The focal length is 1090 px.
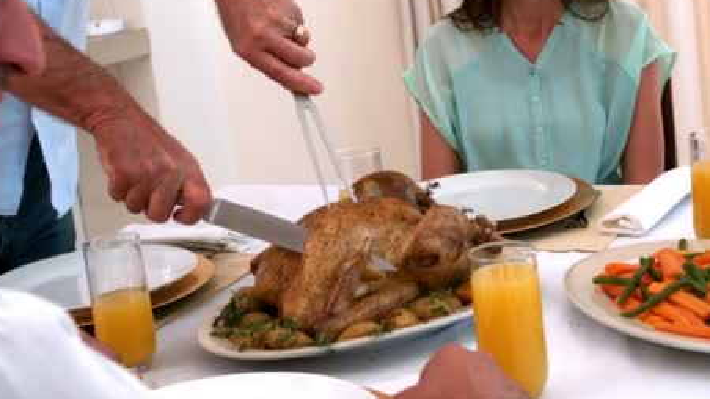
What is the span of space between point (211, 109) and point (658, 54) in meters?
1.52

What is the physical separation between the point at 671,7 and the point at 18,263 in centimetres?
224

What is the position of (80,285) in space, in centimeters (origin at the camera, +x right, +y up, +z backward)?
(-41, -13, -164)

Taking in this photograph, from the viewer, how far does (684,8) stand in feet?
11.1

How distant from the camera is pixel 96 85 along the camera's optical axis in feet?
5.39

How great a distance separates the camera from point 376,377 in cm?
122

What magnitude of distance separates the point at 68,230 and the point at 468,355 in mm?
1260

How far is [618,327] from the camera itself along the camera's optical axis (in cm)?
117

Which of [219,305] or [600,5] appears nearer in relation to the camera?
[219,305]

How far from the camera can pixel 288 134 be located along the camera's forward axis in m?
3.79

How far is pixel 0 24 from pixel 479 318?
60cm

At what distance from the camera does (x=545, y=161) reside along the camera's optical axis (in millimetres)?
2545

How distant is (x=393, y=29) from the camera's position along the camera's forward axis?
3956 mm

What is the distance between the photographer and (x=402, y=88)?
4.03 metres

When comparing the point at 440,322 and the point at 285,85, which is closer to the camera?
the point at 440,322

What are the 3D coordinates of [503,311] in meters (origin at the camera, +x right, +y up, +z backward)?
(0.15, -0.12, -1.11)

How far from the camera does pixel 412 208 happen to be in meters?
1.40

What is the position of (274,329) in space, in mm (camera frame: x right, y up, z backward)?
(-95, -152, -1278)

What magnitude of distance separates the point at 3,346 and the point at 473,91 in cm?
213

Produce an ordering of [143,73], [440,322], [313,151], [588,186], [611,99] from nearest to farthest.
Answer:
1. [440,322]
2. [313,151]
3. [588,186]
4. [611,99]
5. [143,73]

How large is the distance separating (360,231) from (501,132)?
1.30 meters

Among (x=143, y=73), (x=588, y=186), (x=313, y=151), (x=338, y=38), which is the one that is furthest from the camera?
(x=338, y=38)

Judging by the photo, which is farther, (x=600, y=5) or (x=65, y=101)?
(x=600, y=5)
